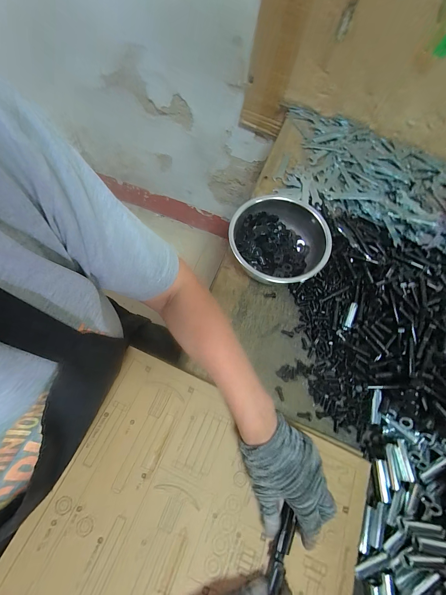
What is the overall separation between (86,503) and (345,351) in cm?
40.3

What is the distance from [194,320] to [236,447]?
182 mm

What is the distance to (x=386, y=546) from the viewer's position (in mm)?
294

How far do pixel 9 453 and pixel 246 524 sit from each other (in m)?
0.264

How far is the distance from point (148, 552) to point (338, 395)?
30.6 centimetres

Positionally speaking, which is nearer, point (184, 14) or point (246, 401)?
point (246, 401)

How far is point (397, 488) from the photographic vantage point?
0.315m

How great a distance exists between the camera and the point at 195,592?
25.6 cm

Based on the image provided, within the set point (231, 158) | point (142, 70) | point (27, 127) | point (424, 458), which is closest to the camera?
point (27, 127)

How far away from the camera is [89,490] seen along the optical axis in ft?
0.912

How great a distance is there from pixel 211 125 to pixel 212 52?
0.189 metres

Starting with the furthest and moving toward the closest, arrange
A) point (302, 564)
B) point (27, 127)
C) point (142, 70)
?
point (142, 70), point (302, 564), point (27, 127)

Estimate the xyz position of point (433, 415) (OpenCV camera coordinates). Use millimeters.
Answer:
(291, 163, 330)

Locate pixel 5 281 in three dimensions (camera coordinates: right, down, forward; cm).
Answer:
(-13.9, -1.1, 15.3)

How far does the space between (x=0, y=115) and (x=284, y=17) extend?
48.7cm

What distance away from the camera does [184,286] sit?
286 millimetres

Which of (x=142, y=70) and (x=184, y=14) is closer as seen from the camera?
(x=184, y=14)

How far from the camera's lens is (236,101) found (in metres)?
0.585

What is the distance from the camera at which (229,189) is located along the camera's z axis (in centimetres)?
89.0

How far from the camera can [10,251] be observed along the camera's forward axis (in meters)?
0.149

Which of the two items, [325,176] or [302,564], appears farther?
[325,176]

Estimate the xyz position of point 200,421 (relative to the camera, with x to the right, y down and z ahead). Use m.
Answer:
(-0.031, 0.167, 0.323)

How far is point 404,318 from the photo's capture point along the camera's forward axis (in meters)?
0.370
